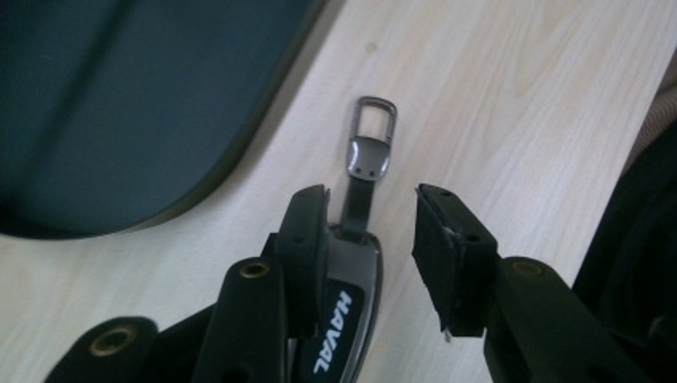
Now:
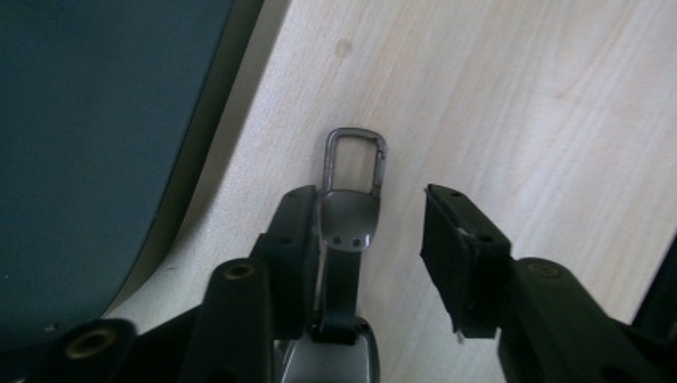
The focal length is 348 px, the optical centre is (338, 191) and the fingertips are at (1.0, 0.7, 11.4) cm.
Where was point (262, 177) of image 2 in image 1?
[307, 127]
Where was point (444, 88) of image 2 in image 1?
[439, 80]
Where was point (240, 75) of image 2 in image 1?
[299, 58]
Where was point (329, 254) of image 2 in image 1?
[351, 182]
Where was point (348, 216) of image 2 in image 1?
[367, 155]
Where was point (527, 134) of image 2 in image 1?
[496, 118]
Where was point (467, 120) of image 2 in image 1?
[453, 103]
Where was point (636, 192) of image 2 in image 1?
[577, 167]
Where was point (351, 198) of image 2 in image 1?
[370, 144]
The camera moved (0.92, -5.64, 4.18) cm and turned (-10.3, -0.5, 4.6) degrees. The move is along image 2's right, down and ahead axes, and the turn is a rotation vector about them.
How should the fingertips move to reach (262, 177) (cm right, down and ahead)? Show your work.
Match in image 1: (307, 127)
Lens distortion: small
Without the rotation = (307, 127) rotated by (10.3, 0.5, -4.6) degrees = (301, 62)
Parallax in y = 62 - 177 = -115 px
Pixels from centre = 62 - 191 = -129 px
Depth = (focal length * move down - pixels from centre * move ahead) / parallax = (348 * (-5.64) - (-129) * 4.18) / (-115) = (-1962.72 - (-539.22)) / (-115) = -1423.5 / (-115) = 12.4 cm
Right of the camera = (x - centre x) * depth / focal length = (262 - 338) * 12.4 / 348 = -2.7 cm
Down from the camera = (y - centre y) * depth / focal length = (177 - 191) * 12.4 / 348 = -0.5 cm
From the fingertips = (right, down, depth) - fingertips = (-2.7, -0.5, 12.4) - (1.0, 0.7, 11.4) = (-3.7, -1.2, 1.0) cm
Is that point where the fingertips would close? maybe
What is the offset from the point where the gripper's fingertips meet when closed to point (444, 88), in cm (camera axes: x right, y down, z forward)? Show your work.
Match in image 1: (439, 80)
Lens distortion: small
Without the rotation = (439, 80) rotated by (10.3, 0.5, -4.6) degrees = (438, -3)
Parallax in y = -3 - 88 = -91 px
Pixels from centre = -3 - 191 = -194 px
Depth = (focal length * move down - pixels from centre * move ahead) / parallax = (348 * (-5.64) - (-194) * 4.18) / (-91) = (-1962.72 - (-810.92)) / (-91) = -1151.8 / (-91) = 12.7 cm
Right of the camera = (x - centre x) * depth / focal length = (444 - 338) * 12.7 / 348 = 3.9 cm
Down from the camera = (y - centre y) * depth / focal length = (88 - 191) * 12.7 / 348 = -3.8 cm
From the fingertips = (right, down, depth) - fingertips = (3.9, -3.8, 12.7) - (1.0, 0.7, 11.4) = (2.9, -4.5, 1.3) cm
Is that point where the fingertips would close? no
